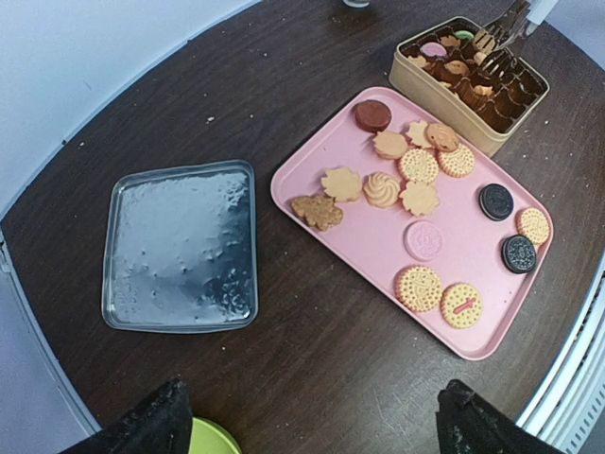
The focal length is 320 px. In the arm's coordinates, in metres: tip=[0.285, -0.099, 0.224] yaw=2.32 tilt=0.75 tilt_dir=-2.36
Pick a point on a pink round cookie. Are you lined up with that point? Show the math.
Pink round cookie: pixel (423, 240)
Going straight down, the gripper lands at: (319, 362)
Offset right in the image ≈ 0.110 m
Offset up in the image ≈ 0.123 m
Image right, in the arm's axes = (cos(yaw), sin(yaw)) = (cos(2.32), sin(2.32)) = (-0.681, 0.732)
Image up, in the arm's axes = (-sin(yaw), cos(yaw)) = (-0.732, -0.681)
Move = offset right × image right + offset up × image up = 0.110 × (-0.681, 0.732) + 0.123 × (-0.732, -0.681) = (-0.165, -0.003) m
New position = tip + move = (0.285, -0.099) + (-0.165, -0.003) = (0.120, -0.102) m
Distance to move = √((-0.165)² + (-0.003)²) = 0.165 m
Lined up (within 0.02 m)? 0.165 ≥ 0.02, so no
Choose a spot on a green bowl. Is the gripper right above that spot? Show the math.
Green bowl: pixel (211, 439)
Going straight down, the gripper lands at: (319, 362)
Offset right in the image ≈ -0.107 m
Offset up in the image ≈ -0.087 m
Image right, in the arm's axes = (cos(yaw), sin(yaw)) = (cos(2.32), sin(2.32)) = (-0.681, 0.732)
Image up, in the arm's axes = (-sin(yaw), cos(yaw)) = (-0.732, -0.681)
Move = offset right × image right + offset up × image up = -0.107 × (-0.681, 0.732) + (-0.087) × (-0.732, -0.681) = (0.137, -0.019) m
New position = tip + move = (0.285, -0.099) + (0.137, -0.019) = (0.422, -0.118) m
Distance to move = √(0.137² + (-0.019)²) = 0.138 m
Lined up (within 0.02 m)? 0.138 ≥ 0.02, so no
